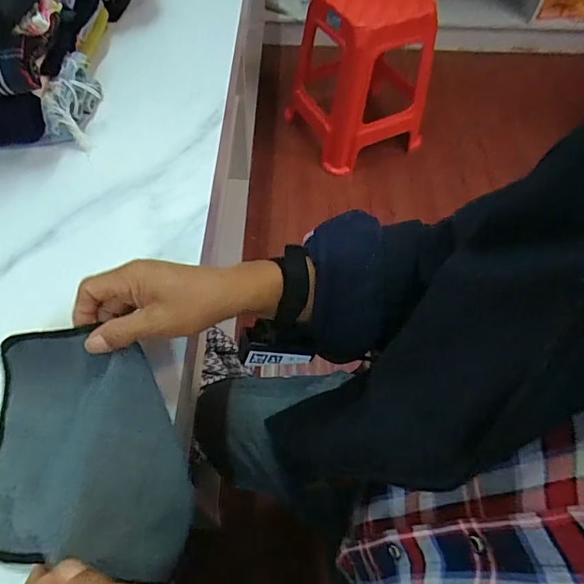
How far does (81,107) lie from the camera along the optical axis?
2.002 feet

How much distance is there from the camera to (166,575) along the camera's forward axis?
0.353m

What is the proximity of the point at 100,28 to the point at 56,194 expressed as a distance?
1.275ft

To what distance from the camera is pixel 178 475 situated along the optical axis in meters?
0.378

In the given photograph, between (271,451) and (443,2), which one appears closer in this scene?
(271,451)

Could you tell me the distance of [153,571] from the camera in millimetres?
350

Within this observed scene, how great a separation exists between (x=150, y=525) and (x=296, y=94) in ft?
5.385

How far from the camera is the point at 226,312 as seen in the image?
1.220 feet

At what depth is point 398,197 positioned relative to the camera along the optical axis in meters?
1.915

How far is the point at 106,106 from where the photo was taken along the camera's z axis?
2.137ft

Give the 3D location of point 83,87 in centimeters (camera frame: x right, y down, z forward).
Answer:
(-28.6, -28.2, 59.1)

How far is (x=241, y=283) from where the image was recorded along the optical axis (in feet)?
1.226

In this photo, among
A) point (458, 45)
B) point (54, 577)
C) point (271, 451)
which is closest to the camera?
point (54, 577)

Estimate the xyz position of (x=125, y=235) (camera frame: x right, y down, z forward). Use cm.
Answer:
(-19.7, -6.7, 51.5)

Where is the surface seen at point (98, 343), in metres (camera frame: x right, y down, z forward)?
(-0.160, 0.043, 0.362)

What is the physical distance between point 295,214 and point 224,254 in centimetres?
32.0

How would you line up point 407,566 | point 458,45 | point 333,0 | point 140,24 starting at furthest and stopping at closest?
1. point 458,45
2. point 333,0
3. point 140,24
4. point 407,566

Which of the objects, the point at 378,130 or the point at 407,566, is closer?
the point at 407,566

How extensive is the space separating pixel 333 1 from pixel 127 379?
58.52 inches

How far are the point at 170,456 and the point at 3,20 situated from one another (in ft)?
1.725

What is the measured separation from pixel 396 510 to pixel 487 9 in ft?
7.741

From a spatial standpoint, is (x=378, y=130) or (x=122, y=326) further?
(x=378, y=130)

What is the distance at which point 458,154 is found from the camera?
191.7 cm
